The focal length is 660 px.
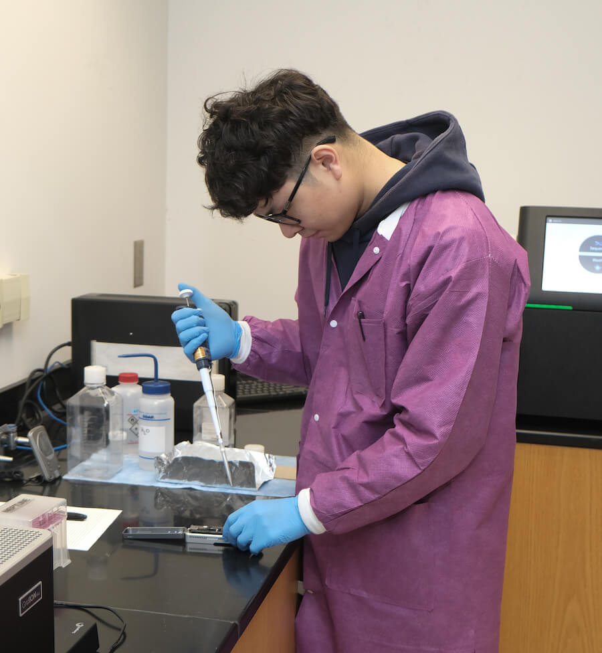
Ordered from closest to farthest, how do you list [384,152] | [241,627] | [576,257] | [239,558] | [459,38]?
[241,627]
[239,558]
[384,152]
[576,257]
[459,38]

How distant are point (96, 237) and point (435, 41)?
3.99ft

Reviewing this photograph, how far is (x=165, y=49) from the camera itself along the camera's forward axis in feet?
7.32

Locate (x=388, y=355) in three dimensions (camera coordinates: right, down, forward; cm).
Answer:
(13, 4, 101)

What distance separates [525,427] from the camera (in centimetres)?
157

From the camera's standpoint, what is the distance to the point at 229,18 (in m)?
2.20

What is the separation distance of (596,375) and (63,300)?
1306mm

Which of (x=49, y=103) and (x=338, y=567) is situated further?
(x=49, y=103)

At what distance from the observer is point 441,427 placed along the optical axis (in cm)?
90

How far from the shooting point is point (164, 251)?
235 centimetres

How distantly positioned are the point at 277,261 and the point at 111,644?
166 centimetres

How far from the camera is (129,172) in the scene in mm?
2025

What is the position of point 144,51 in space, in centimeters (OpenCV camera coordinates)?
(-49, -86, 207)

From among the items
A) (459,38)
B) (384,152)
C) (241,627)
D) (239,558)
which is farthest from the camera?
(459,38)

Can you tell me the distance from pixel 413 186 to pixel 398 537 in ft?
1.76

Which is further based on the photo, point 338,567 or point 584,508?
point 584,508

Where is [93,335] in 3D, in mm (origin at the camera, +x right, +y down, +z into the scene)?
(-474, 21, 1521)

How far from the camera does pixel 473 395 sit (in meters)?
0.93

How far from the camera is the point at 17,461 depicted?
1.29 meters

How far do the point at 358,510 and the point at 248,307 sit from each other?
145 centimetres

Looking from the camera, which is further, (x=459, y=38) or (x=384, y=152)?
(x=459, y=38)

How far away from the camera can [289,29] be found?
2170mm

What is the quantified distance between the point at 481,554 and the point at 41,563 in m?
0.69
